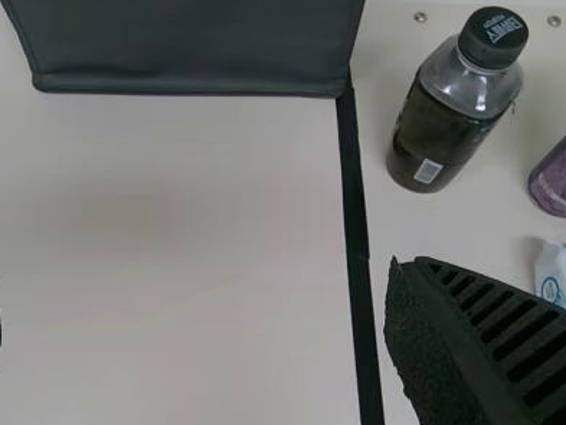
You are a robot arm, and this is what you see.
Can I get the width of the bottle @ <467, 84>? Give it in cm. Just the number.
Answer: 6.7
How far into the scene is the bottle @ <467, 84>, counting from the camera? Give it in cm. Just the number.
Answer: 39.3
